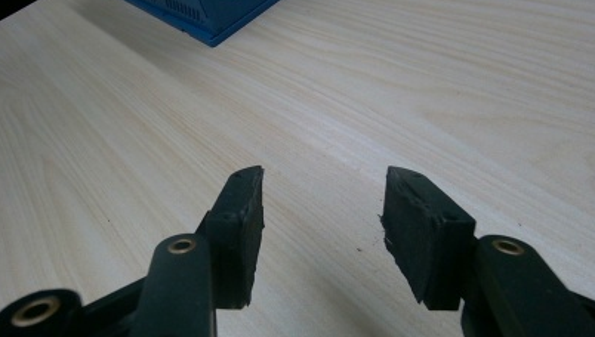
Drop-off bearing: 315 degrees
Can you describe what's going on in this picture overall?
Two dark gripper fingers reach in from the bottom of the view, held apart above a pale, wood-look surface. Nothing is held between them, and part of a blue object with a slotted side shows at the top edge.

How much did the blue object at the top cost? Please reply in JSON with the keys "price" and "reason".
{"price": null, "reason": "The photo doesn't show what the blue object cost, so I can't tell."}

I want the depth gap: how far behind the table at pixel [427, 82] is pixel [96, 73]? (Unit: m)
Depth difference is 0.082 metres.

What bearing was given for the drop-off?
The drop-off bearing given is 315 degrees.

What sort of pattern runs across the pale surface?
Light wood grain

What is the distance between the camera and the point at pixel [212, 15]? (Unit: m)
It's 0.255 metres away.

